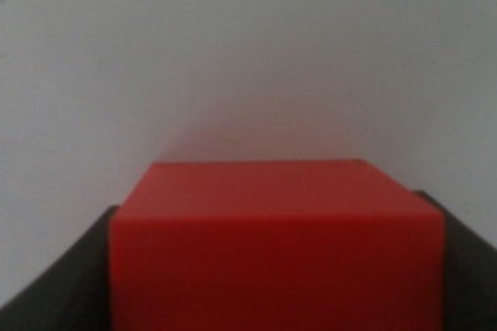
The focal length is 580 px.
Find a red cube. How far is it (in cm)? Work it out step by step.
Pixel: (289, 245)
Opposite edges: (109, 245), (443, 245)
Size in the image = 443 - 109 = 334 px
Real size ≈ 5.5 cm
Distance from the camera = focal length · real size / size in the image = 580 · 5.5 / 334 = 9.6 cm
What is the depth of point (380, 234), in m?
0.100
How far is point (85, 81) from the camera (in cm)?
13.7
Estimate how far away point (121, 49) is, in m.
0.138
